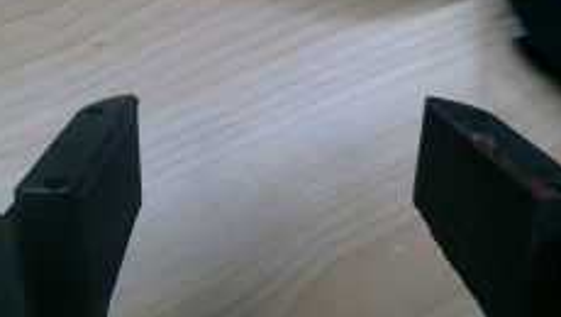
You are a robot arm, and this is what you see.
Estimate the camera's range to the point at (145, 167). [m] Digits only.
0.152
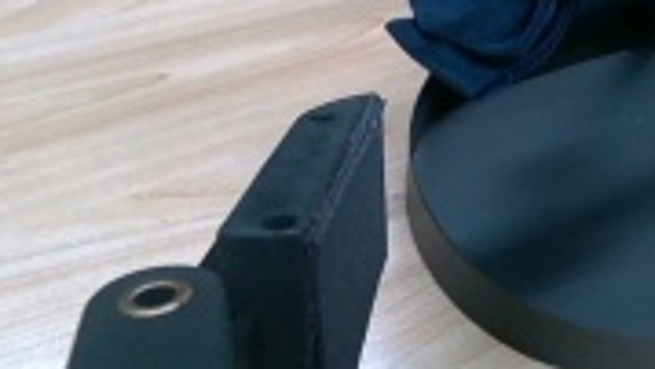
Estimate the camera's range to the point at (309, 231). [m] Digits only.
0.075
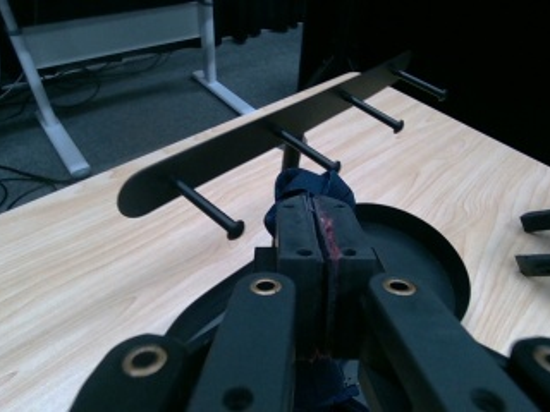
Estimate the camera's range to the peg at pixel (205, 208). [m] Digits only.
0.149
